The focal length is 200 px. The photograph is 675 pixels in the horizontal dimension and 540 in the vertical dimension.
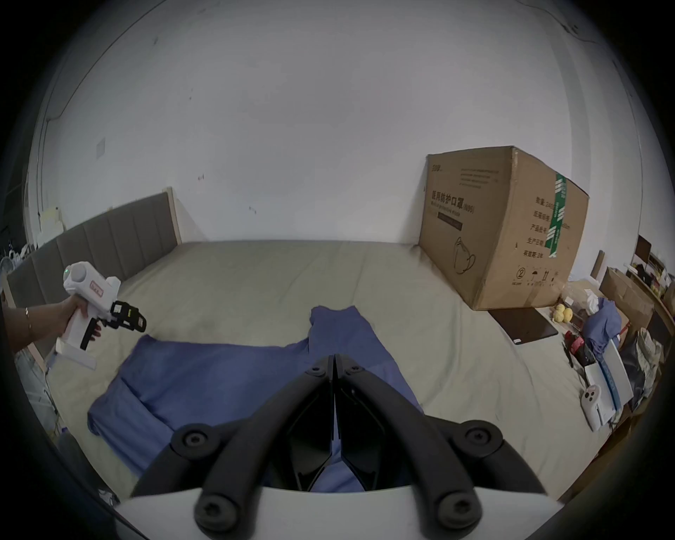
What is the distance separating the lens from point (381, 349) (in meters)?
0.40

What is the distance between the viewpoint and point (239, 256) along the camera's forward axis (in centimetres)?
83.3

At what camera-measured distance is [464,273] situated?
591 millimetres

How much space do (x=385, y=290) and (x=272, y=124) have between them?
0.94m

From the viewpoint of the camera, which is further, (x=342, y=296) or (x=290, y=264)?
(x=290, y=264)

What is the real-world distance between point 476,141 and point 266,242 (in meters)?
1.27

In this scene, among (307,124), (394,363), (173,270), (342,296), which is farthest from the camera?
(307,124)

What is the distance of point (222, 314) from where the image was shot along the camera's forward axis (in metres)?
0.48

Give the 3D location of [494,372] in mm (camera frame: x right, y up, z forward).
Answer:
(349, -228, 317)

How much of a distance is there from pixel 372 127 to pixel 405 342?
3.039ft

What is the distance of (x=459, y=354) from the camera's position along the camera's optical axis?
380 millimetres

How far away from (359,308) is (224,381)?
0.38 m

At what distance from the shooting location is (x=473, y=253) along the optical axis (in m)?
0.55

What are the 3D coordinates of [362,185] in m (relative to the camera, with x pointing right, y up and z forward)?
(0.122, 0.423, 0.928)

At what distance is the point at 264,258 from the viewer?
82.3 centimetres

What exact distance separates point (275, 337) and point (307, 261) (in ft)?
1.36

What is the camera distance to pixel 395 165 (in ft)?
2.87

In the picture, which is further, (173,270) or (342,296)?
(173,270)

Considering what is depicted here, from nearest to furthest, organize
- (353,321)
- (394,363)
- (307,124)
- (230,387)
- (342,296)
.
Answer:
1. (230,387)
2. (394,363)
3. (353,321)
4. (342,296)
5. (307,124)

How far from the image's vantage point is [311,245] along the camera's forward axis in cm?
96.2

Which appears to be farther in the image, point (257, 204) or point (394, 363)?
point (257, 204)

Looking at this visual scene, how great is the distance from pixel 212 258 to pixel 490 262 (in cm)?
107.1

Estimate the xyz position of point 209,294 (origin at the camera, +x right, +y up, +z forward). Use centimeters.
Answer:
(-41.4, -7.8, 56.0)
